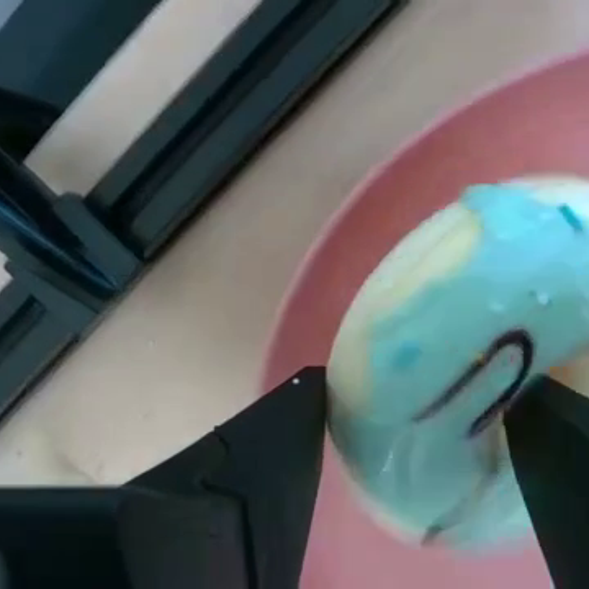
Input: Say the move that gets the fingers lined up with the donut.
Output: Right 21 mm / up 27 mm
